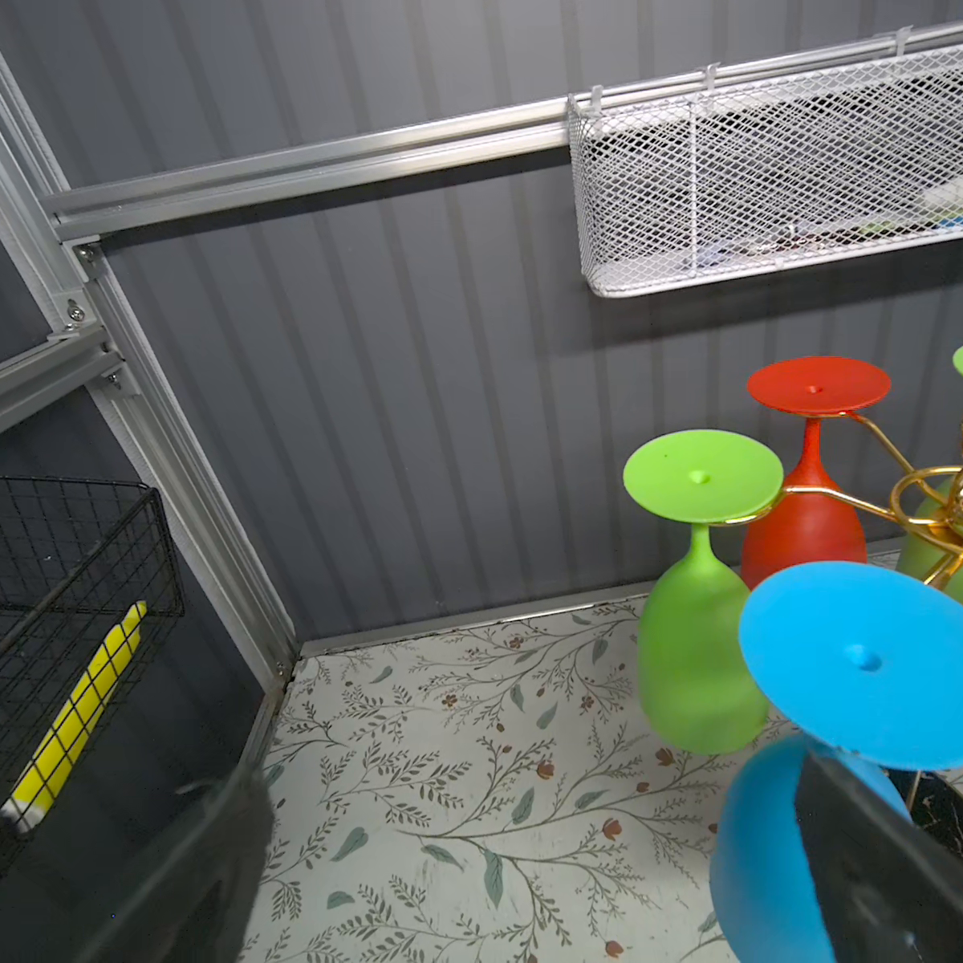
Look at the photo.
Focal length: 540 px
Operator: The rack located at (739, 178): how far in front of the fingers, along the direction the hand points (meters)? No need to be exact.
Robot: Estimated 0.33m.
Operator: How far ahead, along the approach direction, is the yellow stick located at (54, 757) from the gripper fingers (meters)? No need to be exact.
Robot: Around 0.10m to go.
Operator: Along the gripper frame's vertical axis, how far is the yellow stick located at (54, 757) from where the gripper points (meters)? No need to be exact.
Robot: It's 0.12m down.
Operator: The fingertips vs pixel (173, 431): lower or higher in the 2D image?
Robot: The fingertips are lower in the 2D image.
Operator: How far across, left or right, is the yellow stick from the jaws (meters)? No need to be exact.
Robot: 0.21m left or so.
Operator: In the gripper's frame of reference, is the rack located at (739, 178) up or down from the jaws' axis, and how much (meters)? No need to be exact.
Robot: Move 0.10m up.
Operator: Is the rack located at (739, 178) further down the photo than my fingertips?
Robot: No.
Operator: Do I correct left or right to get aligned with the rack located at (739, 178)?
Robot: I'm going with right.
